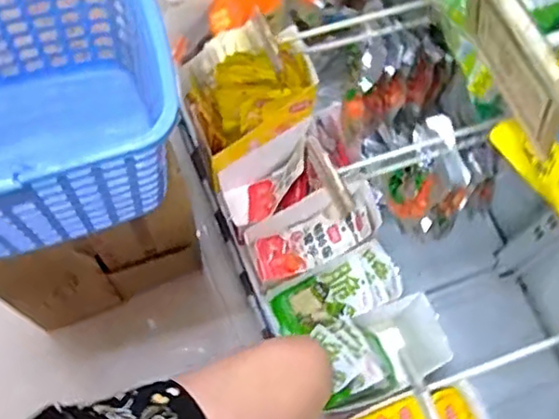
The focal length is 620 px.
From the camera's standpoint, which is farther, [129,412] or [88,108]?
[88,108]

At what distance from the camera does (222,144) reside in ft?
3.188

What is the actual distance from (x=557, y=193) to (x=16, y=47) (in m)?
0.643

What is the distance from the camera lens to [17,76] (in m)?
0.830

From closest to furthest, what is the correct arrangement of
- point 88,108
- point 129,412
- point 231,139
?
point 129,412 < point 88,108 < point 231,139

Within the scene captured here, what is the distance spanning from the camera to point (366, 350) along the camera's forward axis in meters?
0.844

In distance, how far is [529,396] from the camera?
0.988m

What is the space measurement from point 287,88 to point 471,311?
19.39 inches

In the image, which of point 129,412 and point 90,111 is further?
point 90,111

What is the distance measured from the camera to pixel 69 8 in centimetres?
77.5

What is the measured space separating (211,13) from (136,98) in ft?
1.054

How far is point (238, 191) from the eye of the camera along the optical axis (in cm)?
107.9

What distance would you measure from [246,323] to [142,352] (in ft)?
0.769

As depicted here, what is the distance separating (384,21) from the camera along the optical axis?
0.750m

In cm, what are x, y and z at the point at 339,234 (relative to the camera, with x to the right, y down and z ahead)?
(9.2, 4.4, 97.7)

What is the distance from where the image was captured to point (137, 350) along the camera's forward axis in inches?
48.68

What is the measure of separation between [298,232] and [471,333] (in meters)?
0.356

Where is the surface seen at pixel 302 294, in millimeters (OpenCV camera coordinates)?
(36, 137, 957)

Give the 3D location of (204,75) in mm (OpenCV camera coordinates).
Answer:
(-123, -208, 1059)

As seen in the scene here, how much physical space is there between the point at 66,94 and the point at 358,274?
461 mm

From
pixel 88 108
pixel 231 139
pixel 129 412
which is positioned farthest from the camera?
pixel 231 139

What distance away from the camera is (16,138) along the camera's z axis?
853mm
